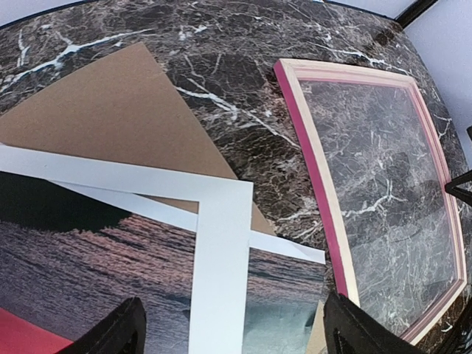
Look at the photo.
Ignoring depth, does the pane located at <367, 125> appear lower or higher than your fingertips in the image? higher
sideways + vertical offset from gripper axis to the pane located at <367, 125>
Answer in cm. right 19.7 cm, up 2.5 cm
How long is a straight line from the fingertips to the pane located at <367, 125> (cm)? about 33.5 cm
